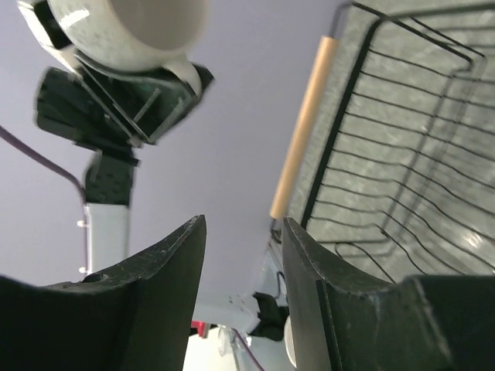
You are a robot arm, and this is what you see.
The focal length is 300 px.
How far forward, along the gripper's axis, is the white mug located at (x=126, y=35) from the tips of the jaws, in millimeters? 117 millimeters.
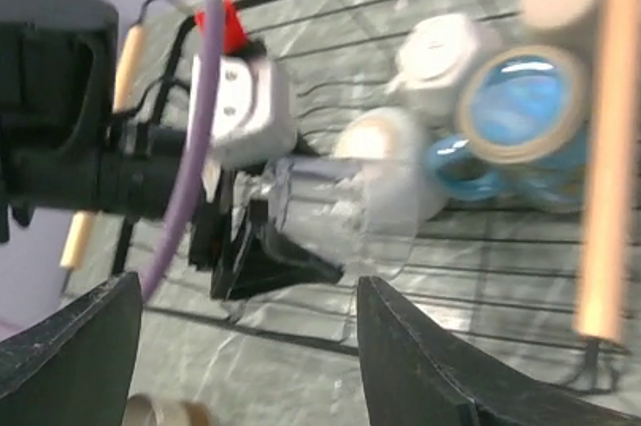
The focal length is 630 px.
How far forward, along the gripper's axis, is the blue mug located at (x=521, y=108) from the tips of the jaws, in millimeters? 225 millimeters.
